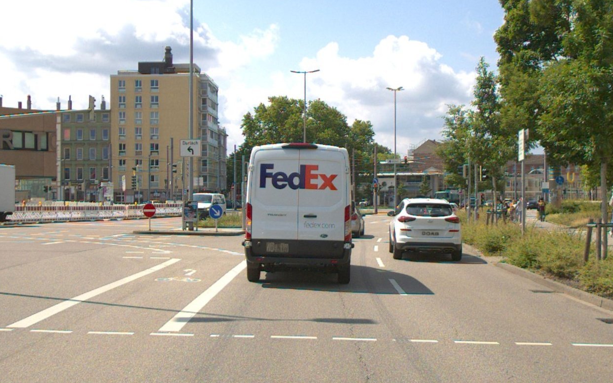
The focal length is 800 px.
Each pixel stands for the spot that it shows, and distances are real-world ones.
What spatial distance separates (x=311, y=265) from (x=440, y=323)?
504cm

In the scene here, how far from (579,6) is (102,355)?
36.2 ft

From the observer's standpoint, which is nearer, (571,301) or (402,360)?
(402,360)

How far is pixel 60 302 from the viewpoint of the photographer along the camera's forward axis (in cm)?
1165

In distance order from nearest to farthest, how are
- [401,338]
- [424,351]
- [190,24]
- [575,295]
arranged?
[424,351]
[401,338]
[575,295]
[190,24]

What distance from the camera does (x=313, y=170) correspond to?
14.3 metres

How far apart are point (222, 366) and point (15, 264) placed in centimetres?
1160

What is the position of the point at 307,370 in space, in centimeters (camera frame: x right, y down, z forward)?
(1, 158, 739)

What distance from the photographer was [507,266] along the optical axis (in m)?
19.9

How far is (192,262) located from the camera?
64.2 feet

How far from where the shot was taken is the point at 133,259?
19.8 meters

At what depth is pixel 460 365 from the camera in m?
7.73

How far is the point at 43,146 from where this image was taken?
58.7 m

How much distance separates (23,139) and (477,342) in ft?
176

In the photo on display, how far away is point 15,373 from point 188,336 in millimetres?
2525

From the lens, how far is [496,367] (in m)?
7.72

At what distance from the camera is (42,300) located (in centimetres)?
1181

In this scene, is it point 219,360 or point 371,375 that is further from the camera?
point 219,360

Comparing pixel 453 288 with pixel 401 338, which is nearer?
pixel 401 338

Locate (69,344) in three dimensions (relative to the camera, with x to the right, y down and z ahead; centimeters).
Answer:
(-253, 155, 847)

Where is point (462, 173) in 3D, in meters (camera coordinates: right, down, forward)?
(7.30, -0.80, 37.65)

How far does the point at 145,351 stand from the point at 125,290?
5313mm

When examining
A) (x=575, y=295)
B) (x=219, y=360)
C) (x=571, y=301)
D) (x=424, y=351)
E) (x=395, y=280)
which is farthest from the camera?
(x=395, y=280)
